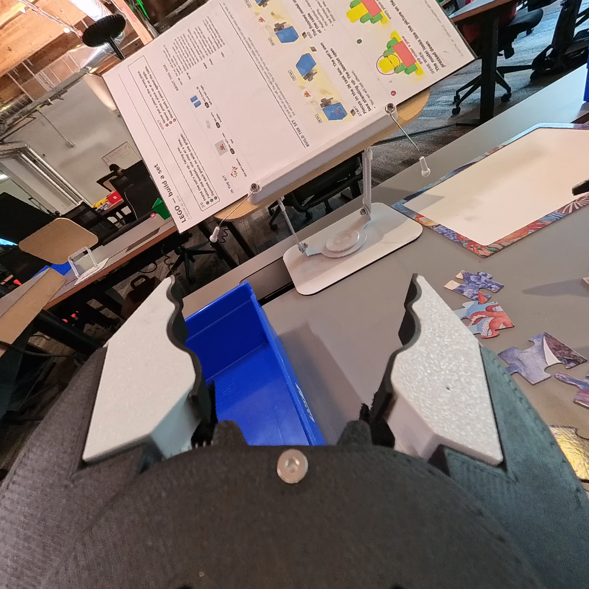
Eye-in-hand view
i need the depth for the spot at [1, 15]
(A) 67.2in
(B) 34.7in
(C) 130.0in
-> (C) 130.0in
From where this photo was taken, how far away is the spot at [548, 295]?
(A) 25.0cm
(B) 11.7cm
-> (A) 25.0cm
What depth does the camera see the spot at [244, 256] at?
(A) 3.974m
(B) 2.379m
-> (B) 2.379m
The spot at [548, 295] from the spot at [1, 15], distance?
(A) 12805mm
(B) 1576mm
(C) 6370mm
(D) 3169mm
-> (C) 6370mm
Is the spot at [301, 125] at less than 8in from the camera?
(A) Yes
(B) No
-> (B) No
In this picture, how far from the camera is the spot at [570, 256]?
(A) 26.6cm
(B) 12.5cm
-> (A) 26.6cm
